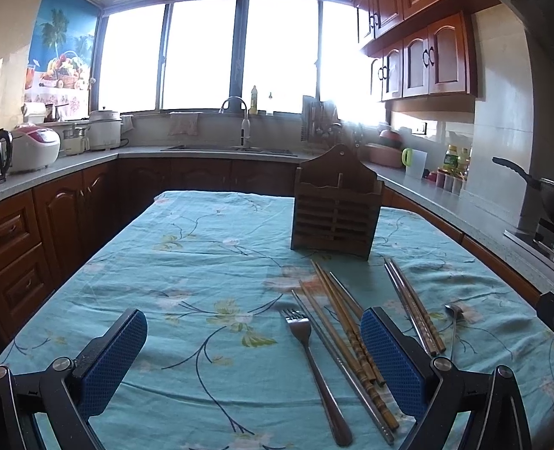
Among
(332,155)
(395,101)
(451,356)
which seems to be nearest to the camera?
(451,356)

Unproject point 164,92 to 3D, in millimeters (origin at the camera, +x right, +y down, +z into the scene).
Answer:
(-921, -1129, 1859)

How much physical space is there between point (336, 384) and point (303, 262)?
223 mm

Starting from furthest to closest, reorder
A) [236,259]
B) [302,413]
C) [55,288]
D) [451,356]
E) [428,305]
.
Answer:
1. [55,288]
2. [236,259]
3. [428,305]
4. [451,356]
5. [302,413]

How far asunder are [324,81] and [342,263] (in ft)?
6.42

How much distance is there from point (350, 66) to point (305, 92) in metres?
0.48

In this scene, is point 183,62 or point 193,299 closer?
point 193,299

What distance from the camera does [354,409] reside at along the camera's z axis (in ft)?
0.55

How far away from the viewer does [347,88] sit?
1.92 m

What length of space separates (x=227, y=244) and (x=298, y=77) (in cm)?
191.3

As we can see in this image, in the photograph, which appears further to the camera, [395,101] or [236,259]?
[395,101]

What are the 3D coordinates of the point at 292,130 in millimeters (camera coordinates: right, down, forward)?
(124, -695, 1837)

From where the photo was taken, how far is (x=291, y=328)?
25.6cm

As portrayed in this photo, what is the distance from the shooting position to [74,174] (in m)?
0.93

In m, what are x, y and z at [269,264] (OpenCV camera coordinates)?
(-0.011, 0.059, 0.387)

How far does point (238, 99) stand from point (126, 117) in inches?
35.09

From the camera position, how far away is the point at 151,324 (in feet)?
0.76

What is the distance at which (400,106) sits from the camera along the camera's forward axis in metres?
1.70

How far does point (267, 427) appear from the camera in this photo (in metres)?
0.15

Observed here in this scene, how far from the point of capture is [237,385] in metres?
0.18

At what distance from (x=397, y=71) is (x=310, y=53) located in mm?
816

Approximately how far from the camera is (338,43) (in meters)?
1.79

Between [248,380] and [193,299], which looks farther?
[193,299]
